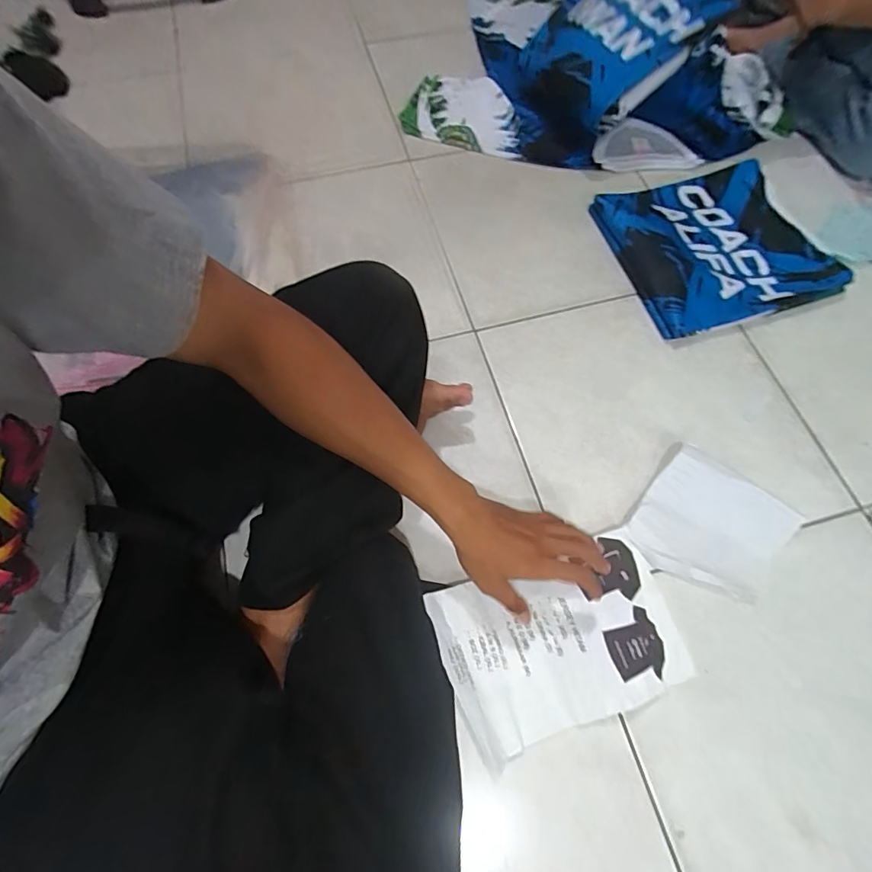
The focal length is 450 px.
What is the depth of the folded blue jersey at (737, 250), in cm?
73.4
